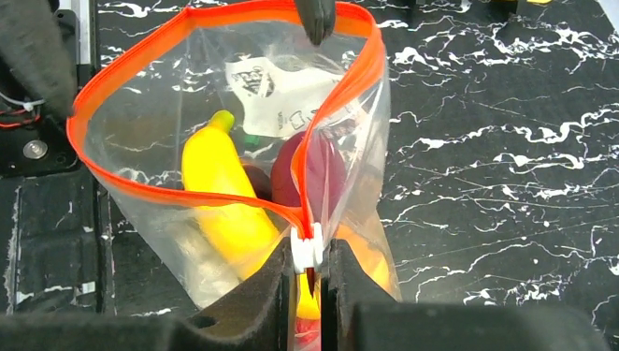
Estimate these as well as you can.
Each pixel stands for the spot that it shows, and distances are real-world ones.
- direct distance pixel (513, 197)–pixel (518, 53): 9 in
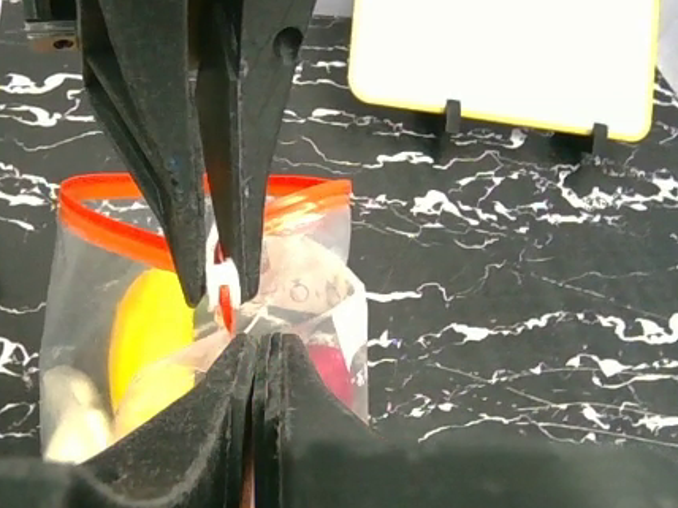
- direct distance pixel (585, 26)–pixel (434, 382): 15 in
